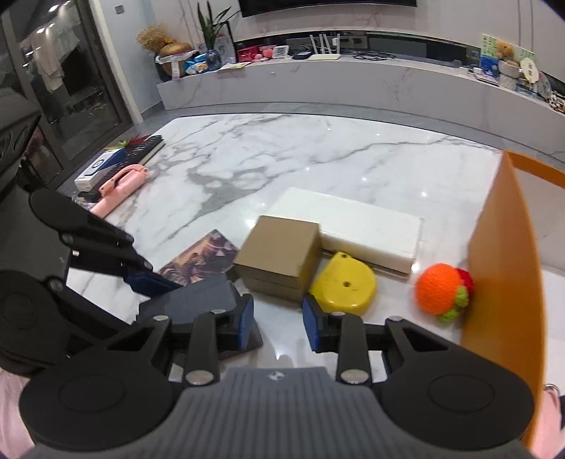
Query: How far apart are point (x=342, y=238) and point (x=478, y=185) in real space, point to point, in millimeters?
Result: Around 245 millimeters, point to point.
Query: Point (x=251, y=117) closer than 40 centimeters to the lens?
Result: nope
